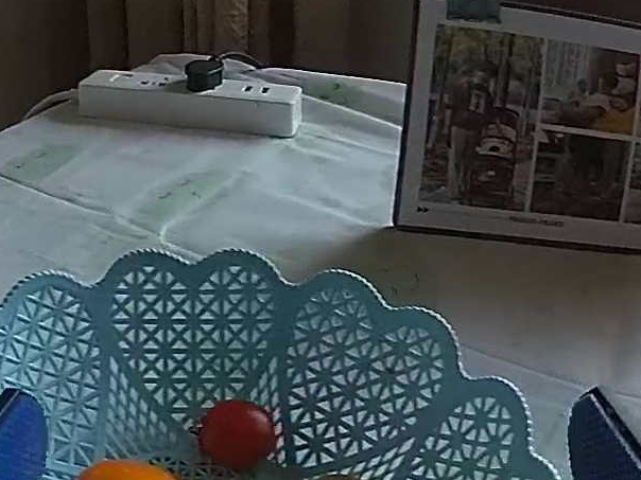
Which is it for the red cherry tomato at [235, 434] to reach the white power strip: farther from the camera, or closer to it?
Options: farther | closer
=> farther
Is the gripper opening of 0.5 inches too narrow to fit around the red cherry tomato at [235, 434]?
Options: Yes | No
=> Yes
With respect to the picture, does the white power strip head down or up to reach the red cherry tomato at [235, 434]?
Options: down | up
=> down
